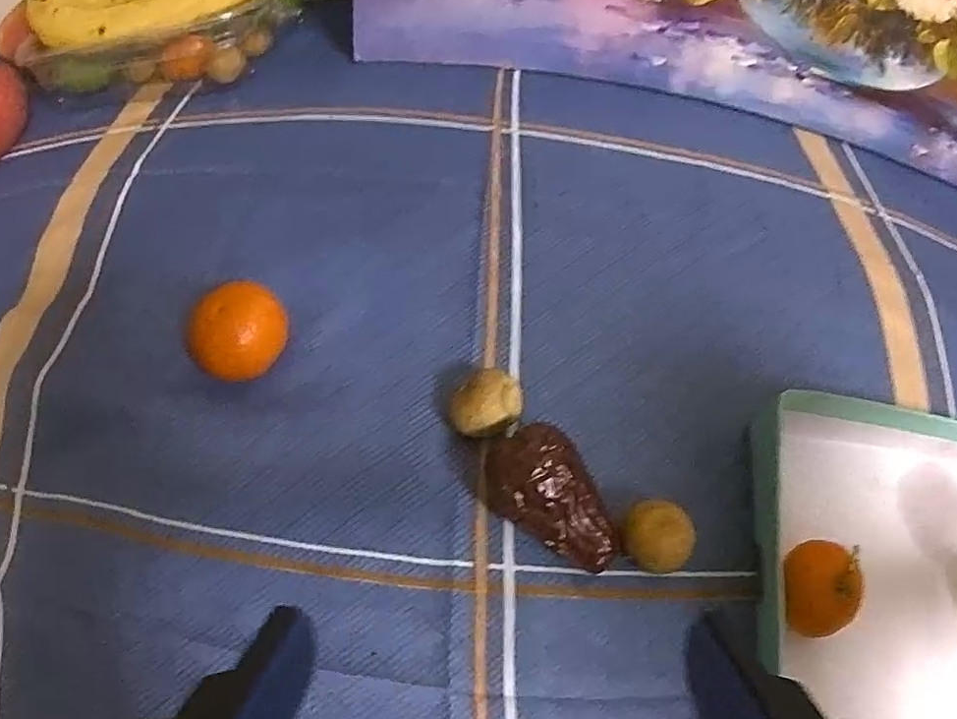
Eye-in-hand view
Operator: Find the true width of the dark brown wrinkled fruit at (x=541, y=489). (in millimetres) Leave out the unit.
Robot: 29
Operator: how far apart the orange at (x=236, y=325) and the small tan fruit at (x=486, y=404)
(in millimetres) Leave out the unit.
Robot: 95
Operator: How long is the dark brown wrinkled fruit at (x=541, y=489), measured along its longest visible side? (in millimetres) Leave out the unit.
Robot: 48
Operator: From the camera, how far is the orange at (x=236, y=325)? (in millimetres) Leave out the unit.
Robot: 200
